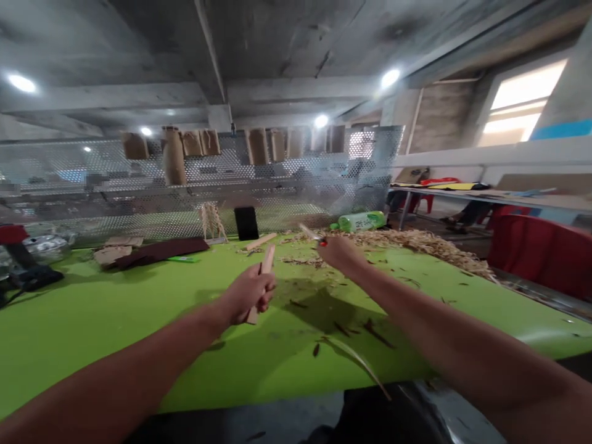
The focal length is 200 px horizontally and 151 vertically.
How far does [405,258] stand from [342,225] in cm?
29.2

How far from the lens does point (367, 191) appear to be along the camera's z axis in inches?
34.60

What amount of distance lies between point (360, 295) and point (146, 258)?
23.67 inches

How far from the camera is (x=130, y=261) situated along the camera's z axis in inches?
19.95

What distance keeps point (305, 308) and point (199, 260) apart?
37.9cm

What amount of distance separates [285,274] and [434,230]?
3.756m

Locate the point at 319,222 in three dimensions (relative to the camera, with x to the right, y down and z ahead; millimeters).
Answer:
(100, 1, 954)

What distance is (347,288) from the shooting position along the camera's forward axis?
461mm

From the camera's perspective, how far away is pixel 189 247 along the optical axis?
0.647 meters

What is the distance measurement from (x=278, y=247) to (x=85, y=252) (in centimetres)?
77.1

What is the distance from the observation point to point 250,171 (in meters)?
6.654

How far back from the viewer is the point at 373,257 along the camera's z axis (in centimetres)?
63.6

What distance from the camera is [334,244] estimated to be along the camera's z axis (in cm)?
42.8

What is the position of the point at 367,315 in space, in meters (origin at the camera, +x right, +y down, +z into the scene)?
(0.125, 0.224, 0.382)

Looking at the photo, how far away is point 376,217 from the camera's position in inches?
33.70

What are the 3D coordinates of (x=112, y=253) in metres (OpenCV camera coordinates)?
(-0.628, 0.141, 0.559)

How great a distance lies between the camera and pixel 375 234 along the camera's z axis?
777mm

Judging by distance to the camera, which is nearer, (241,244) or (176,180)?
(176,180)

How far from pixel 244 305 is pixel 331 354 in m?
0.152
